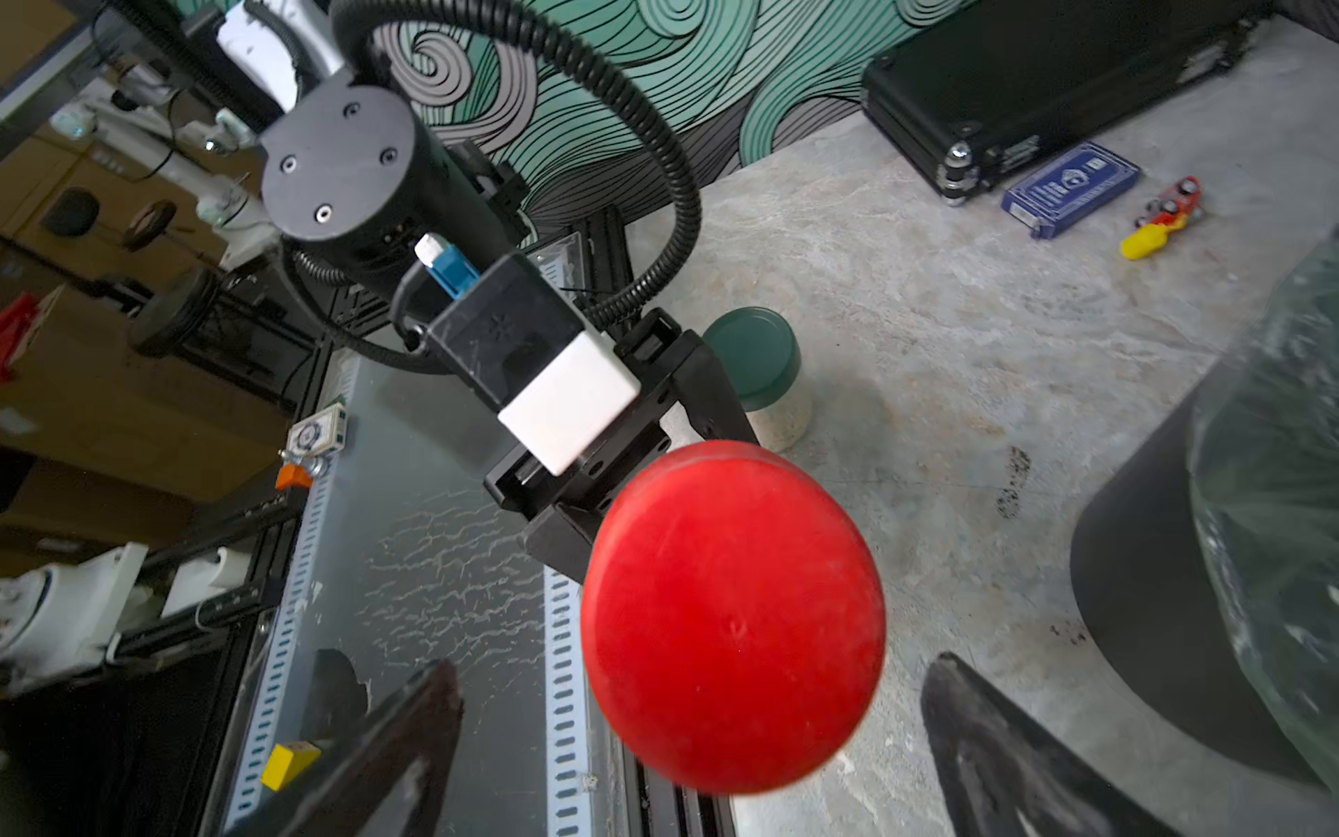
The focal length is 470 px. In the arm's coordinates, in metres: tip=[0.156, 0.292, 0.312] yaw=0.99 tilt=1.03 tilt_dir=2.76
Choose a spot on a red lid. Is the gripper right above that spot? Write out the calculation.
Red lid: at (732, 597)
Spot straight below the gripper: (684, 681)
Gap right in the picture ≈ 0.014 m
Gap up in the picture ≈ 0.012 m
Picture right, in the arm's axes = (cos(yaw), sin(yaw)) = (cos(0.99), sin(0.99)) = (0.549, 0.836)
Picture up, in the arm's axes = (-sin(yaw), cos(yaw)) = (-0.836, 0.549)
Move = gap right × picture right + gap up × picture up = 0.014 × (0.549, 0.836) + 0.012 × (-0.836, 0.549) = (-0.002, 0.018) m
New position = tip + move = (0.156, 0.292) + (-0.002, 0.018) = (0.154, 0.310) m
Length of the move = √((-0.002)² + 0.018²) = 0.018 m
Lined up (within 0.02 m)? 0.018 < 0.02, so yes
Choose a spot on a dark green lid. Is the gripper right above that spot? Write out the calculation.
Dark green lid: at (750, 338)
Spot straight below the gripper: (684, 681)
Gap right in the picture ≈ -0.009 m (measured parallel to the ground, though from here the point appears right of the landing spot)
Gap up in the picture ≈ 0.232 m
Picture right, in the arm's axes = (cos(yaw), sin(yaw)) = (cos(0.99), sin(0.99)) = (0.549, 0.836)
Picture up, in the arm's axes = (-sin(yaw), cos(yaw)) = (-0.836, 0.549)
Move = gap right × picture right + gap up × picture up = -0.009 × (0.549, 0.836) + 0.232 × (-0.836, 0.549) = (-0.199, 0.120) m
New position = tip + move = (0.156, 0.292) + (-0.199, 0.120) = (-0.043, 0.412) m
Length of the move = √((-0.199)² + 0.120²) = 0.232 m
Lined up (within 0.02 m)? 0.232 ≥ 0.02, so no
